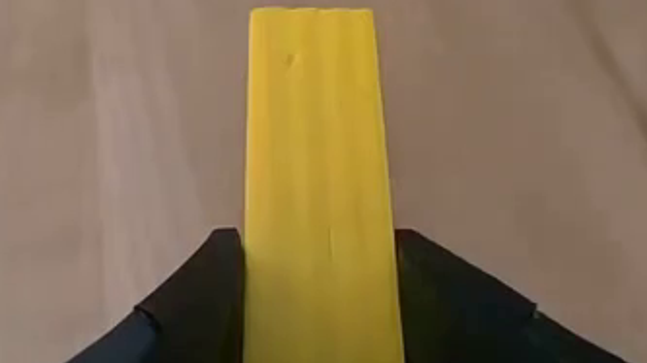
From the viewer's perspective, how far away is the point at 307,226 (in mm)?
99

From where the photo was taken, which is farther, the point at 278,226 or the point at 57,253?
the point at 57,253

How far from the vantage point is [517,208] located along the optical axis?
0.15 meters

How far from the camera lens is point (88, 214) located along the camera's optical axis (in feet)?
0.44

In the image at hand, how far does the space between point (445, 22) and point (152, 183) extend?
9.5 centimetres

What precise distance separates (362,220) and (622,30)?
0.429 feet

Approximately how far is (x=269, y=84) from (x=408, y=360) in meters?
0.05

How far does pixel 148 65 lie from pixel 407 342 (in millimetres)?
100

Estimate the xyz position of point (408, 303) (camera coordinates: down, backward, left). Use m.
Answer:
(0.017, -0.092, -0.012)

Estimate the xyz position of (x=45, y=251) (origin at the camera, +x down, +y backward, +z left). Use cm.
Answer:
(1.5, -12.9, 5.9)

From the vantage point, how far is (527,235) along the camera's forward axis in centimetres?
15.2

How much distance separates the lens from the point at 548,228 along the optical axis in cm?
15.4

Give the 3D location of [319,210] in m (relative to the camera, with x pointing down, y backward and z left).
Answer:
(0.005, -0.100, 0.001)

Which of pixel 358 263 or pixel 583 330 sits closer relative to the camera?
pixel 358 263

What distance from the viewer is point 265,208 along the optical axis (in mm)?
100

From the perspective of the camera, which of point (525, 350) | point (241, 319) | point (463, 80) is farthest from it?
point (463, 80)

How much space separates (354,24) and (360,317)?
0.180 ft

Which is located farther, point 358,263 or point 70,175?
point 70,175

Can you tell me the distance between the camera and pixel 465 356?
0.246ft

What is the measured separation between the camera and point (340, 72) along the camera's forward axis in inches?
4.43

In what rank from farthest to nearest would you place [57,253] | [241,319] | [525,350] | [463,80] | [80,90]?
1. [463,80]
2. [80,90]
3. [57,253]
4. [241,319]
5. [525,350]

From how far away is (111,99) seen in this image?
149mm

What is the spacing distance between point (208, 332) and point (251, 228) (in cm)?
2.9
